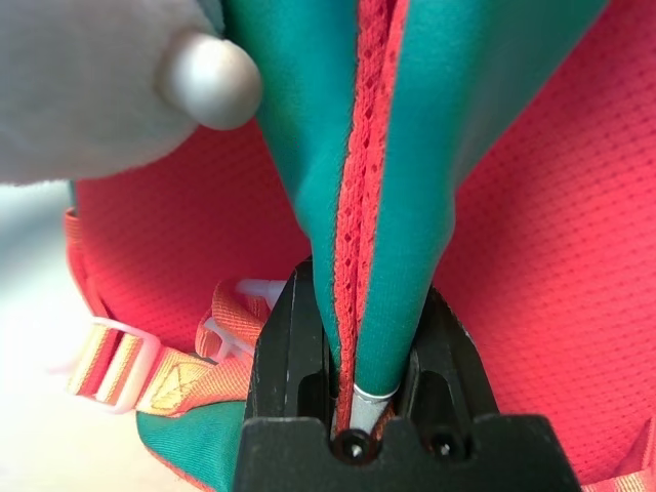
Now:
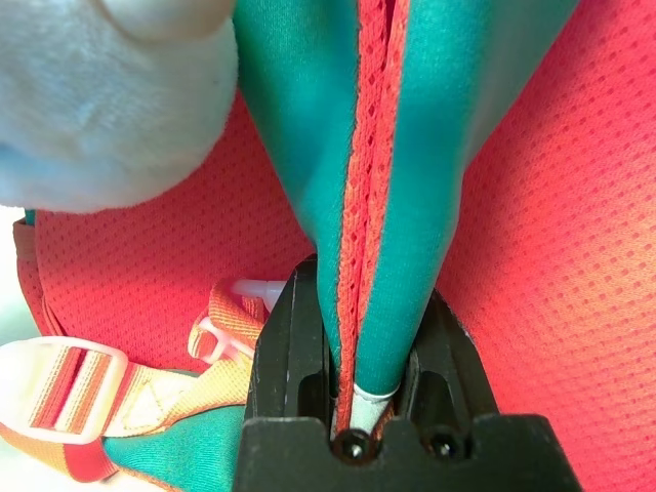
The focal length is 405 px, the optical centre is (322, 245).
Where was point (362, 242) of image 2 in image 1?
moved
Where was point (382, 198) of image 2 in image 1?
moved
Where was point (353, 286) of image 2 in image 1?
moved
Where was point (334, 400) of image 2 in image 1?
moved
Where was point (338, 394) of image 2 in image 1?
moved
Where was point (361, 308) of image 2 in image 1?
moved
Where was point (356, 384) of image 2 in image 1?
moved
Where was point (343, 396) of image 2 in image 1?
moved
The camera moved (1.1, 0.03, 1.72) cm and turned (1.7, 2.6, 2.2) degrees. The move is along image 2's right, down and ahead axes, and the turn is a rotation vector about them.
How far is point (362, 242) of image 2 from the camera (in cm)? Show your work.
In image 1: it moved, so can't triangulate
Depth by eye ~ 7.6 cm
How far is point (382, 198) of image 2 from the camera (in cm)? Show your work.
In image 1: it moved, so can't triangulate
Depth by eye ~ 7.0 cm
